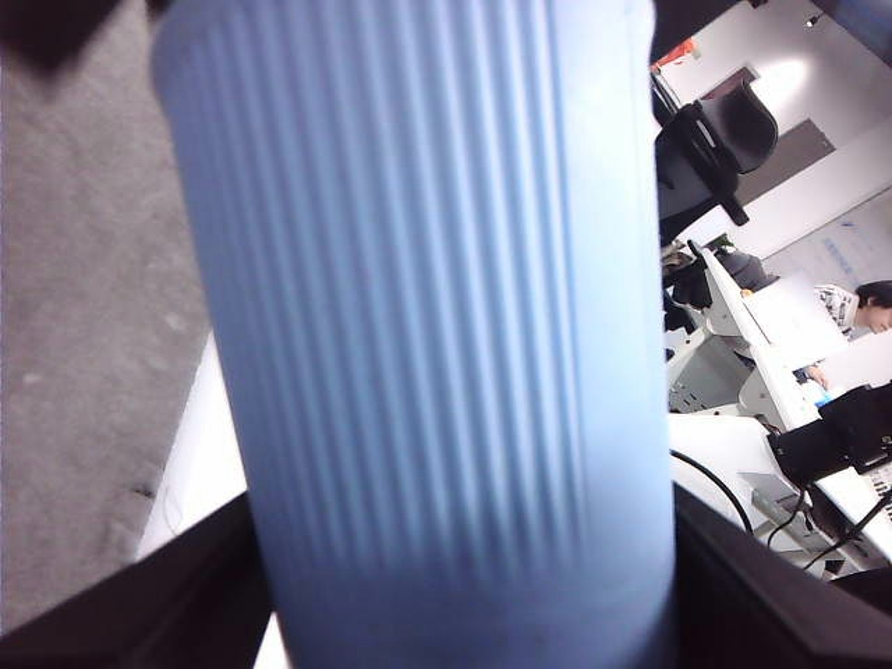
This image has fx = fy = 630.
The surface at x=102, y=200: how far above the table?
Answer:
Its height is 0.000 m.
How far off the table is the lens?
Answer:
It's 0.284 m up.
